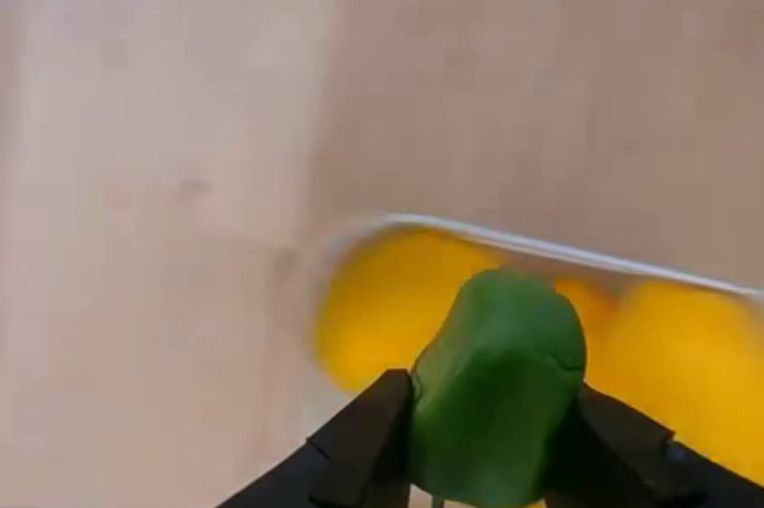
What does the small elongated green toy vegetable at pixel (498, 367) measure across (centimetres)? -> Approx. 2.6 centimetres
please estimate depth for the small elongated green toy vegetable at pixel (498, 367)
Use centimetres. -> Approx. 8.0 centimetres
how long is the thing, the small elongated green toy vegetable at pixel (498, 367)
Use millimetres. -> Approx. 37 millimetres
